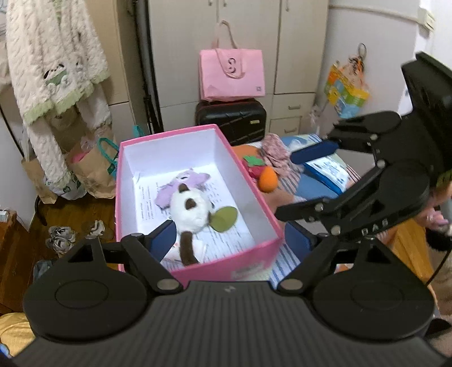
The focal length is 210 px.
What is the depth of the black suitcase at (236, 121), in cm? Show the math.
True span ≈ 36.6 cm
Endpoints: (195, 123), (266, 121)
Span in pixels = √((266 - 195)² + (123 - 121)²) = 71 px
Distance from the camera = focal length × true span / span in pixels = 210 × 36.6 / 71 = 108.3 cm
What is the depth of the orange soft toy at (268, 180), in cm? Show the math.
True span ≈ 4.3 cm
Endpoints: (259, 176), (278, 184)
Span in pixels = √((278 - 259)² + (184 - 176)²) = 21 px
Distance from the camera = focal length × true span / span in pixels = 210 × 4.3 / 21 = 43.0 cm
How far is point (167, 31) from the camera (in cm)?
81.7
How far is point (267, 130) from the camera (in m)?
1.432
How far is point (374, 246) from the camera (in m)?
0.074
